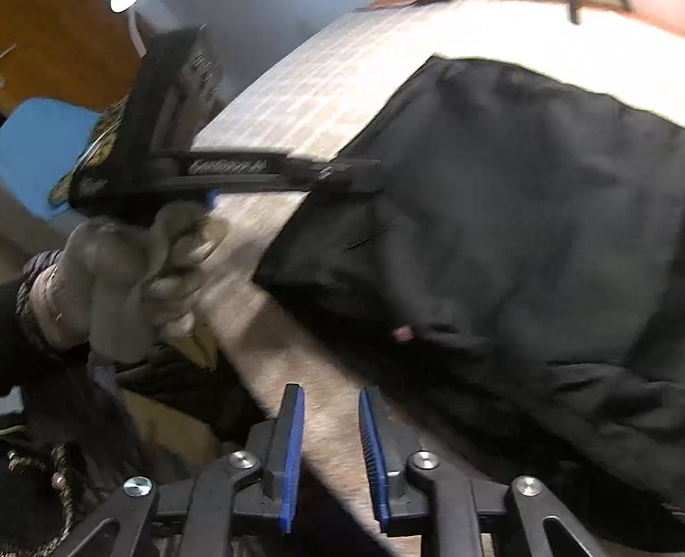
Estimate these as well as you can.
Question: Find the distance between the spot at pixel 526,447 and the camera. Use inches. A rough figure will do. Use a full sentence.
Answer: The distance from the camera to the spot at pixel 526,447 is 5 in.

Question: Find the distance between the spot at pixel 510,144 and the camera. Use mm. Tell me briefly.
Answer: The spot at pixel 510,144 sits 171 mm from the camera.

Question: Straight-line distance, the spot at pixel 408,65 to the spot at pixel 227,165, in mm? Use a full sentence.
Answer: The spot at pixel 408,65 and the spot at pixel 227,165 sit about 263 mm from each other.

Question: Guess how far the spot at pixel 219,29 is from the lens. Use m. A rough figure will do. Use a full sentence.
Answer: Looking through the camera, the spot at pixel 219,29 is about 1.06 m away.

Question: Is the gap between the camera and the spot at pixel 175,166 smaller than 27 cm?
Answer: Yes.

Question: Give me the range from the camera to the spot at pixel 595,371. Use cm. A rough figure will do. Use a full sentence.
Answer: Looking through the camera, the spot at pixel 595,371 is about 11 cm away.

